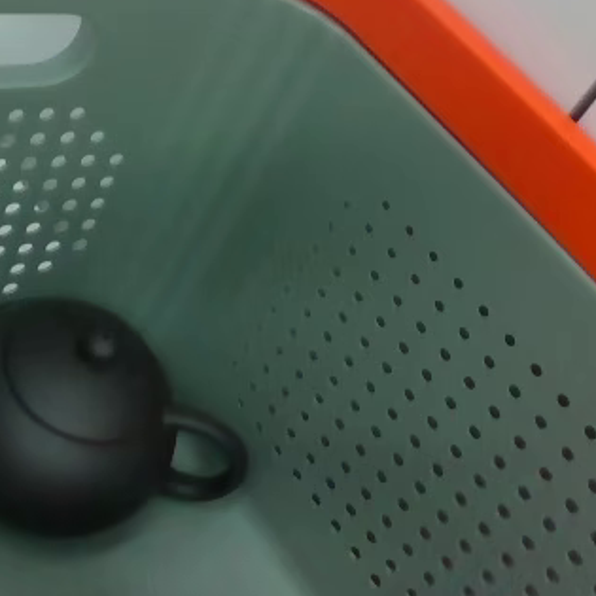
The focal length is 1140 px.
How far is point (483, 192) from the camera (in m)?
0.310
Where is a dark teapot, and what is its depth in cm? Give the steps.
Location: (57, 419)
Edge pixels: (67, 301), (106, 527)
Size in pixels = √((106 − 67)² + (527 − 301)²) = 229 px
Physical size ≈ 7.2 cm
Depth = focal length × physical size / size in pixels = 1140 × 7.2 / 229 = 35.8 cm
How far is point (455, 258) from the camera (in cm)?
32.1
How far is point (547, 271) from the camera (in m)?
0.299
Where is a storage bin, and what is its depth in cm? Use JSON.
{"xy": [473, 356], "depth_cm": 32.0}
